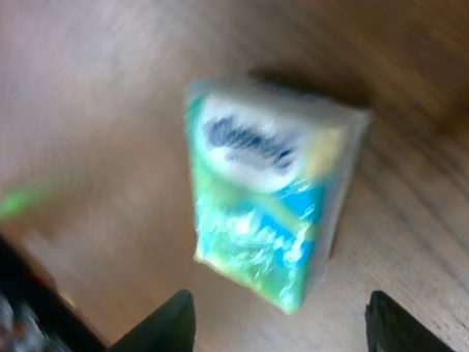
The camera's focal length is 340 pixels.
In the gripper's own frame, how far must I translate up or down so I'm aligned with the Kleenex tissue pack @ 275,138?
Up: 1.8 inches
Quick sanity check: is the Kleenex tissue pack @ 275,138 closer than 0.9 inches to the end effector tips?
Nope
